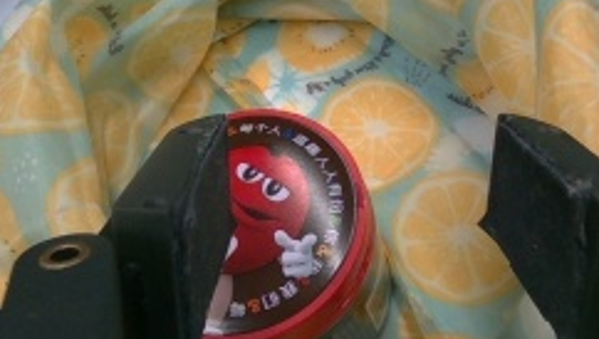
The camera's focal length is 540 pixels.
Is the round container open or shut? It is shut, with its lid on.
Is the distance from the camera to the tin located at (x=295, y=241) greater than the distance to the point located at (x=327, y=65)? No.
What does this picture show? It shows a black gripper around a round container with a red cartoon candy character on its lid, set against a citrus-patterned material.
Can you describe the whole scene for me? A round container with a red rim and a dark lid sits between two black gripper jaws, with a smiling red candy character and Chinese writing on its lid. Beneath and around it is a rumpled pale blue-green material printed with orange citrus slices.
